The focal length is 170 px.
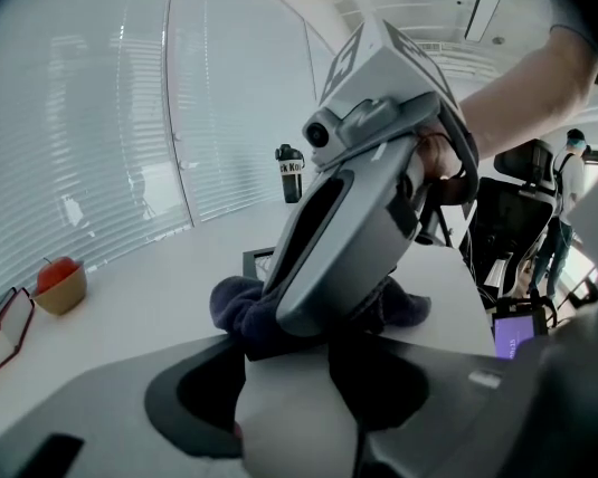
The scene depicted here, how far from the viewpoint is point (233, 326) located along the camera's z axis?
0.078 m

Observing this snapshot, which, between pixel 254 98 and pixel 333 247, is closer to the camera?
pixel 333 247

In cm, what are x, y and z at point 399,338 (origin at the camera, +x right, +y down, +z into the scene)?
(7.6, 7.2, 10.5)

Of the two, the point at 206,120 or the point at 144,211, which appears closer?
the point at 144,211

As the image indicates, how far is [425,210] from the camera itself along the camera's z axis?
119 millimetres

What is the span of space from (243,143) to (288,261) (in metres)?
0.702

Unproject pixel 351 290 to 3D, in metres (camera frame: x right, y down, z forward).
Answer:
(0.026, 0.026, 0.080)

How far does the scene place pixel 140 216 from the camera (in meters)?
0.360

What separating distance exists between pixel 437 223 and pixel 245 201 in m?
0.677

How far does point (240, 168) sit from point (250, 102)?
0.324 meters

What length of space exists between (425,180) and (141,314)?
29.2 centimetres

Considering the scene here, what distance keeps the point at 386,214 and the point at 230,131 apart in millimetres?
714

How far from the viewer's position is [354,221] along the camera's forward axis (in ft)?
0.260

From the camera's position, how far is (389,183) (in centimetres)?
7.5

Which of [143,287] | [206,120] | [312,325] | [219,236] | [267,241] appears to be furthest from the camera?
[206,120]

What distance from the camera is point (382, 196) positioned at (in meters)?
0.075

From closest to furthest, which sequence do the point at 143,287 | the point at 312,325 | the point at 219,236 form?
the point at 312,325 → the point at 143,287 → the point at 219,236

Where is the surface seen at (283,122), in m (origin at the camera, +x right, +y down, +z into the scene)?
(-0.073, -0.638, 0.822)

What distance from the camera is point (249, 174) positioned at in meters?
0.687

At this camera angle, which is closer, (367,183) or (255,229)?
(367,183)

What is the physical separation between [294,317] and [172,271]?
0.785 feet

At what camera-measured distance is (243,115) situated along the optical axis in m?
0.607

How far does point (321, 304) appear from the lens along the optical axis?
77 mm
